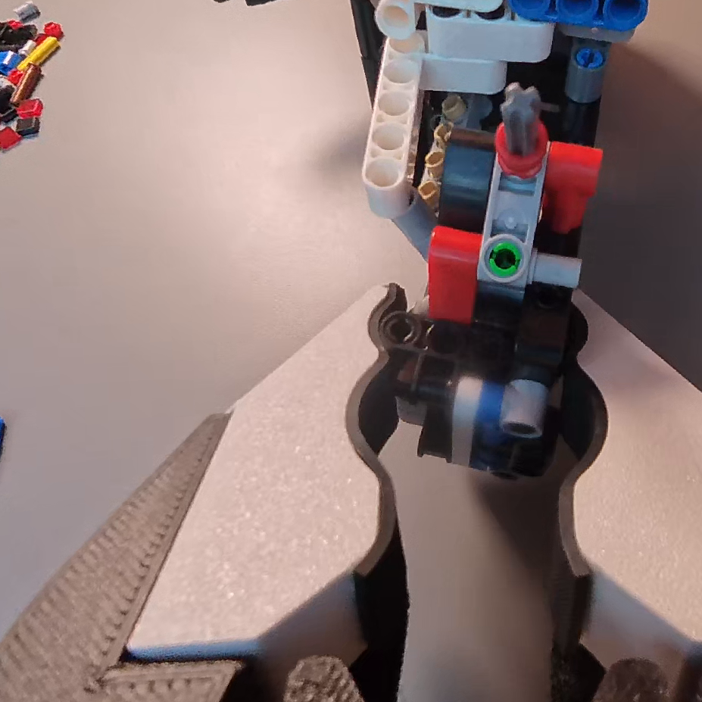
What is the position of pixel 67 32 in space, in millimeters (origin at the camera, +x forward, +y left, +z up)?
(329, 128, 153)

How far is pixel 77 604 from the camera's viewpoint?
0.245ft

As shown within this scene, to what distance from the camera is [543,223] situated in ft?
0.315

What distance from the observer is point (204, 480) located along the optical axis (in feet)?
0.290

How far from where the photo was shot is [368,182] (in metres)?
0.102

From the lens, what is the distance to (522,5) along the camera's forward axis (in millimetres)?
97

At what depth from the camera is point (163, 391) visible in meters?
0.216

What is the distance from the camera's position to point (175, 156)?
0.885ft

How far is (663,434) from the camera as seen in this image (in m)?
0.082

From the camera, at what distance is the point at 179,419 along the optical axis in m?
0.209
